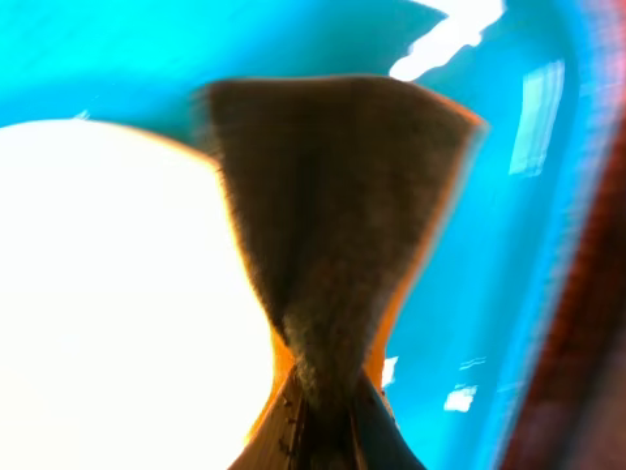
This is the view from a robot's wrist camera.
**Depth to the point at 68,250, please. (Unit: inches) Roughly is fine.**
about 6 inches

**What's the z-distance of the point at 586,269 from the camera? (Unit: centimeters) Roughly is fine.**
about 15 centimeters

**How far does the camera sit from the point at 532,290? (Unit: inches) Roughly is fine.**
about 6 inches

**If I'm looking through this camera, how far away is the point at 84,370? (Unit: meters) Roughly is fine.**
about 0.18 meters

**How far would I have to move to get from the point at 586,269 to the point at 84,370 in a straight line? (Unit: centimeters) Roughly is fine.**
about 20 centimeters

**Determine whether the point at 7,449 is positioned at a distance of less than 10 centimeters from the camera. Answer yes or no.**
no

